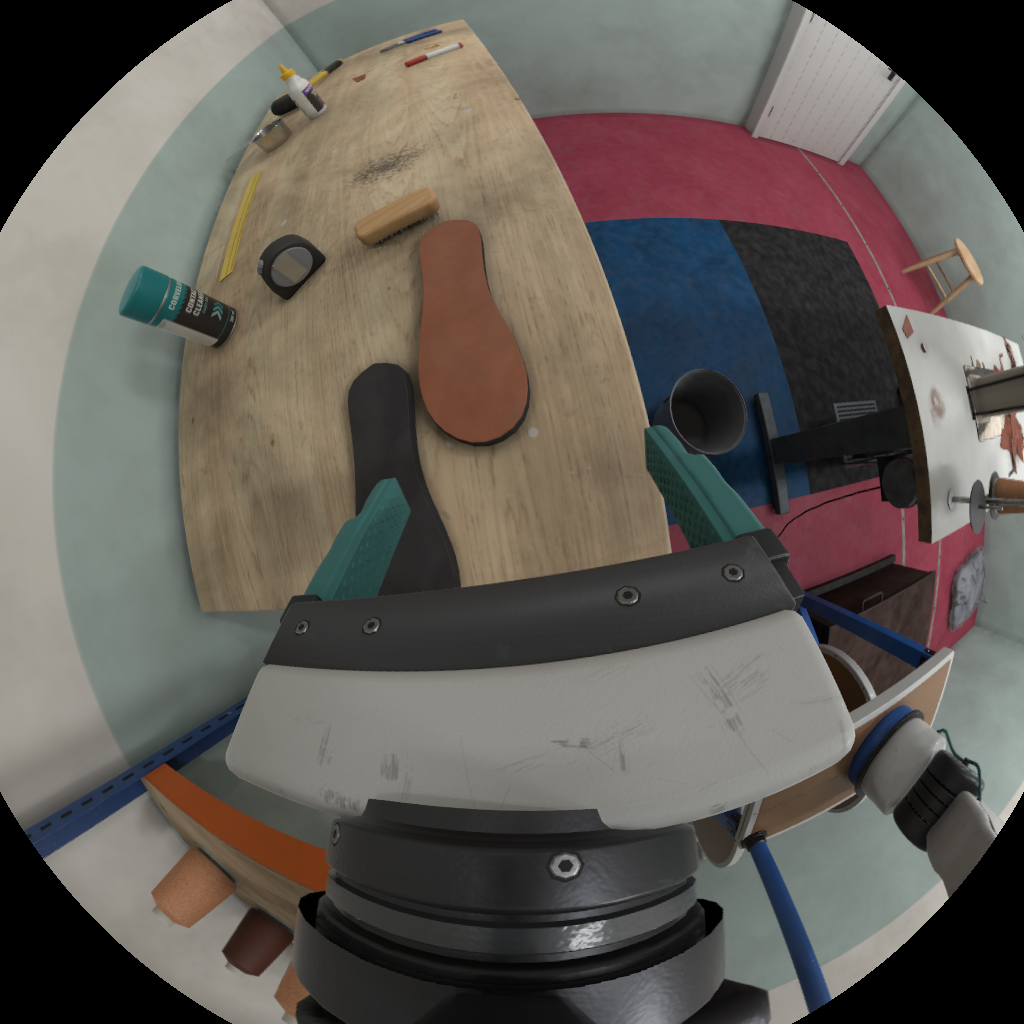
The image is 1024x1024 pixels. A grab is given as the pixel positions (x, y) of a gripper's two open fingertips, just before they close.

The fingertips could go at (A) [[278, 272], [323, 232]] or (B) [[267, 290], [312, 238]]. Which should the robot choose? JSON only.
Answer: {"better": "B", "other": "finger_hits_object"}

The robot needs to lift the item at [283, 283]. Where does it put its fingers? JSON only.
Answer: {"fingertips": [[264, 291], [314, 237]]}

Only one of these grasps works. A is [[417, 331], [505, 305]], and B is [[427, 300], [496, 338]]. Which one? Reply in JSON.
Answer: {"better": "A", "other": "too_narrow"}

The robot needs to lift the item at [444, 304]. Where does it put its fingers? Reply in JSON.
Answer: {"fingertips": [[414, 337], [506, 303]]}

